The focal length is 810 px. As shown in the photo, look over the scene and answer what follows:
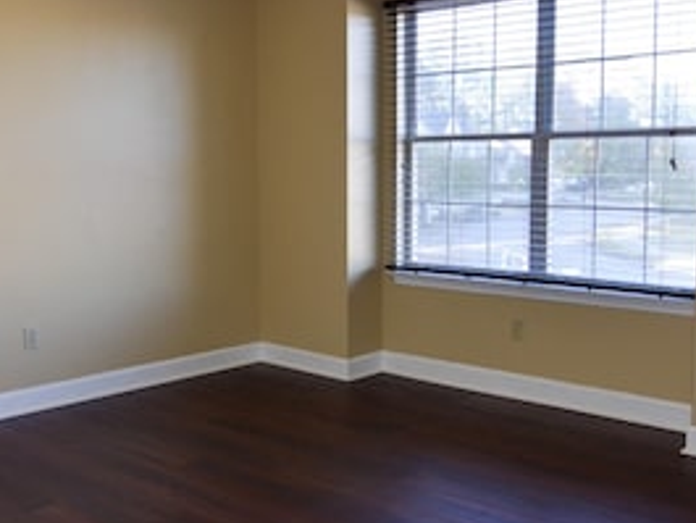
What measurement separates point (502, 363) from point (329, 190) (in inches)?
59.7

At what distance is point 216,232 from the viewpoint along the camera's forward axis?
542 cm

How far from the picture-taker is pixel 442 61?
4.81 metres

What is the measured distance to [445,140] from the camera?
4836mm

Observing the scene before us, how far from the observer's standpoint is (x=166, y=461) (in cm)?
384

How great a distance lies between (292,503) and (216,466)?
0.57 metres

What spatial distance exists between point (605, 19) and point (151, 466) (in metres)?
3.07

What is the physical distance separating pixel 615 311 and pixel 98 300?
9.53ft

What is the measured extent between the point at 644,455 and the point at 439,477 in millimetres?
986

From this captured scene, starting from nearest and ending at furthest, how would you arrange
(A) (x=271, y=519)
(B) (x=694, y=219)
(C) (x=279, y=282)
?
(A) (x=271, y=519)
(B) (x=694, y=219)
(C) (x=279, y=282)

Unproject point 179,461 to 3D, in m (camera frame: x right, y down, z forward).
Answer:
(-0.74, 0.90, 3.84)

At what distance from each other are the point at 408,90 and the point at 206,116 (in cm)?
129

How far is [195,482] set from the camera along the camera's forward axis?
3.58 meters

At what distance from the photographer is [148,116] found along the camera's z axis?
5.02 metres

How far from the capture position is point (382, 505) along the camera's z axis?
3251 millimetres

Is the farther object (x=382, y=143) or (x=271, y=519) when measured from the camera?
(x=382, y=143)

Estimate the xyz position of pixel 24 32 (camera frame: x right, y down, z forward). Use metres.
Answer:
(-1.65, -1.19, 4.49)

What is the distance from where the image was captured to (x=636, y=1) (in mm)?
3886

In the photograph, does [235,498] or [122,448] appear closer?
[235,498]

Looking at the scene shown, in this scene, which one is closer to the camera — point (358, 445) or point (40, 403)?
point (358, 445)

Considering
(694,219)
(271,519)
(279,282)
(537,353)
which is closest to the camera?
(271,519)

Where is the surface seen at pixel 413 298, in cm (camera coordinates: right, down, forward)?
(43, 23, 512)

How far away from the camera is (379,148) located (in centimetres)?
515
